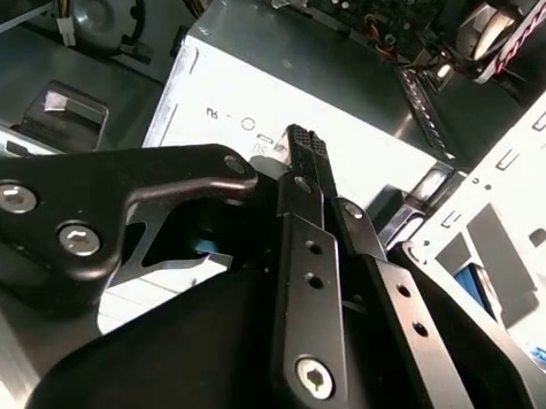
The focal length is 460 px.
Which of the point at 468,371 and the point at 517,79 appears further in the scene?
the point at 517,79

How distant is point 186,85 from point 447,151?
0.433 feet

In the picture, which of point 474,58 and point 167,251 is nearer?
point 167,251

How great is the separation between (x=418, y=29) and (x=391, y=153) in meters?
0.143

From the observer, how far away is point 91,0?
0.321 m

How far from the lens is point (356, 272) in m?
0.104

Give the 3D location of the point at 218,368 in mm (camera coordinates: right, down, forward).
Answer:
(-8, 25, 69)

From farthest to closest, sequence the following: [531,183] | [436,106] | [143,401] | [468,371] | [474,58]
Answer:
[531,183] > [436,106] > [474,58] > [468,371] > [143,401]

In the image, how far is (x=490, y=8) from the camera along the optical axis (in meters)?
0.228

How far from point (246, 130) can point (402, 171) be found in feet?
0.255

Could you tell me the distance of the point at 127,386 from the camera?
0.198 ft

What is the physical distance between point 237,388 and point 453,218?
0.175 m

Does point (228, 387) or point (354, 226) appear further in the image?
point (354, 226)

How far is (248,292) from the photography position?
3.42 inches

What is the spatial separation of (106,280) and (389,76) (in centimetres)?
26.0

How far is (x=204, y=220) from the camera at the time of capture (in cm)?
11.0

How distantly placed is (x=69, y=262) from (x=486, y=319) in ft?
0.291

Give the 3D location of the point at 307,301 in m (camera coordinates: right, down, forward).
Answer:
(0.006, 0.016, 0.078)

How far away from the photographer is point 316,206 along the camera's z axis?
119 mm

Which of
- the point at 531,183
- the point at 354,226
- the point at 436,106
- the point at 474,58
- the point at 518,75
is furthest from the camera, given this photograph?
the point at 531,183

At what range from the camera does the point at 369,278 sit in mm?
98

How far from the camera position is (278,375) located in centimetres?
6.3

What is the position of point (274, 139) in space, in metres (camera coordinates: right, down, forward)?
(0.001, -0.031, 0.213)
